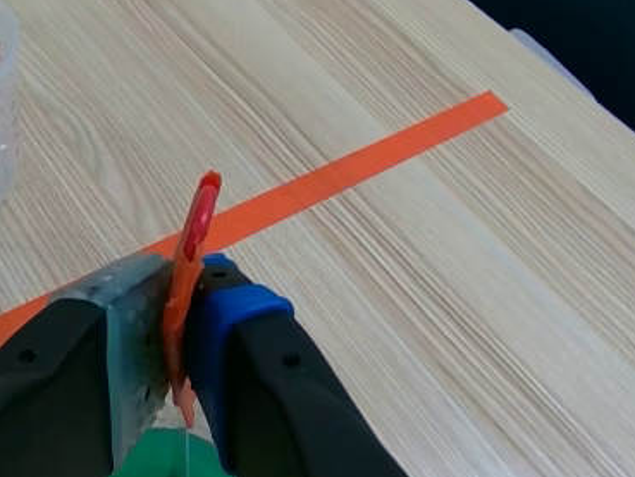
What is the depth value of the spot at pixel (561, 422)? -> 32.2 centimetres
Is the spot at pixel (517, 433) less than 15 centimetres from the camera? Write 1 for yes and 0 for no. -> 0
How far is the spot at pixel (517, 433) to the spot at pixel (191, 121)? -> 23.7 centimetres
